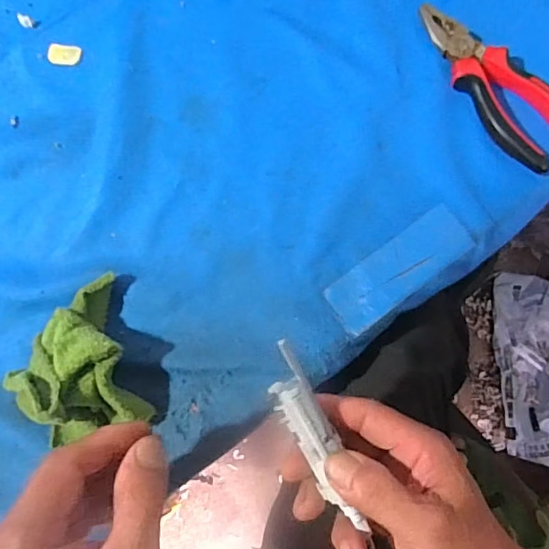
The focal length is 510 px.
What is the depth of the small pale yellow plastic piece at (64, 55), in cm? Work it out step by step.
Endpoints: (46, 53), (82, 57)
Actual size ≈ 2.8 cm
Size in the image = sqrt((82 - 46)^2 + (57 - 53)^2) = 36 px
Depth = focal length * actual size / size in the image = 510 * 2.8 / 36 = 39.7 cm
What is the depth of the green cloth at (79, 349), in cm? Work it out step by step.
Endpoints: (105, 273), (151, 423)
Actual size ≈ 10.3 cm
Size in the image = sqrt((151 - 105)^2 + (423 - 273)^2) = 157 px
Depth = focal length * actual size / size in the image = 510 * 10.3 / 157 = 33.5 cm
